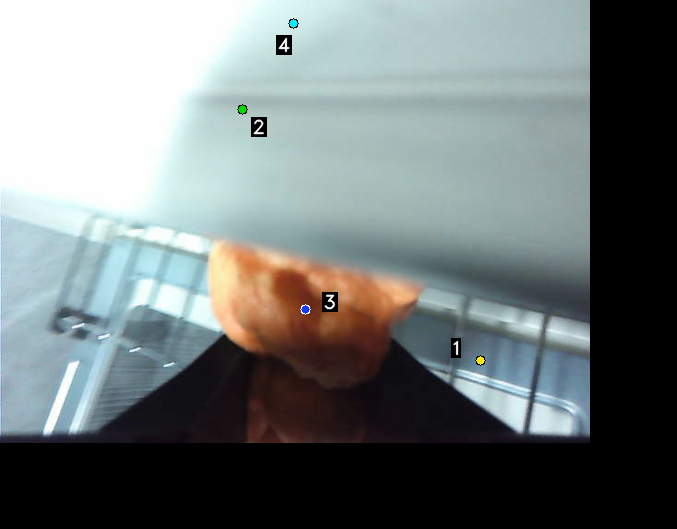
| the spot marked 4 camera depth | 14 centimetres |
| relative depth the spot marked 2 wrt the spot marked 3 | 7 centimetres |
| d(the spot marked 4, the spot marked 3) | 10 centimetres |
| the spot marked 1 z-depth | 19 centimetres |
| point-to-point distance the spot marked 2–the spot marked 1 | 15 centimetres |
